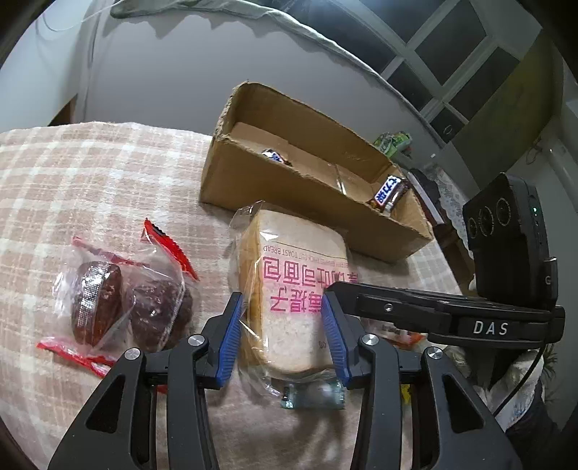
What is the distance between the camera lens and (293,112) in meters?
0.261

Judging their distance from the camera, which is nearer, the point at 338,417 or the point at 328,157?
the point at 338,417

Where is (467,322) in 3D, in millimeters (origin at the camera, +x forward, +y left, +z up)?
(66, -78, -35)

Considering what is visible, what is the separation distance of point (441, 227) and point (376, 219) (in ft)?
2.752

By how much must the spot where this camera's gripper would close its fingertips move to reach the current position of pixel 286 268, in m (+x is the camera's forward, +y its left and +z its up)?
(0.001, -0.001, 0.018)

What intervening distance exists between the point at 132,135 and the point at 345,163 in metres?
0.292

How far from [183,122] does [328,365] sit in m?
0.696

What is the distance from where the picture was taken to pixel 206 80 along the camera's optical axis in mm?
465

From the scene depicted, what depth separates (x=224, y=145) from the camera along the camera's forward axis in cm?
12.9

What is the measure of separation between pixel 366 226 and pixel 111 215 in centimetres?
21.1

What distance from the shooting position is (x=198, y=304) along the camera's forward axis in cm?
13.0

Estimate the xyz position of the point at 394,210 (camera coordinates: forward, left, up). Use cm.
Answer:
(29.8, -16.1, 4.4)

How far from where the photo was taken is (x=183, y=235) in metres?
0.150

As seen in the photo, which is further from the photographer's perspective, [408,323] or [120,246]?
[120,246]

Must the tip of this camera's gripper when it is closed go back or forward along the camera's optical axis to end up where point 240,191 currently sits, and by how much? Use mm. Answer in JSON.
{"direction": "forward", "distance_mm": 30}

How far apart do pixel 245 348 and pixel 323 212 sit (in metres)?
0.119

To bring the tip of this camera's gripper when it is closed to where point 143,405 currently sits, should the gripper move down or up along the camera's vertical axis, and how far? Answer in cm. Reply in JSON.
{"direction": "down", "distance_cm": 1.9}

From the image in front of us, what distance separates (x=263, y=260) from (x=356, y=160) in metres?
0.266

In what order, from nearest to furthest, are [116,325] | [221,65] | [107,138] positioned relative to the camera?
[116,325], [107,138], [221,65]

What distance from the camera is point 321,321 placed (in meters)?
0.125

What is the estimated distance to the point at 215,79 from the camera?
0.469 metres

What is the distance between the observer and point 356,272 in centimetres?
22.0

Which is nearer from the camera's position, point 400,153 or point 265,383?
point 265,383

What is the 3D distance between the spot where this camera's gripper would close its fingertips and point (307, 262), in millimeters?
28

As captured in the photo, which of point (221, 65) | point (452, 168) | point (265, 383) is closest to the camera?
point (265, 383)

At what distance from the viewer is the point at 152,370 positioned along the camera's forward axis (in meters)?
0.059

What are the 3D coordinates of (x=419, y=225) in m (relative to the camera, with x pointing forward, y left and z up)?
(0.248, -0.174, 0.019)
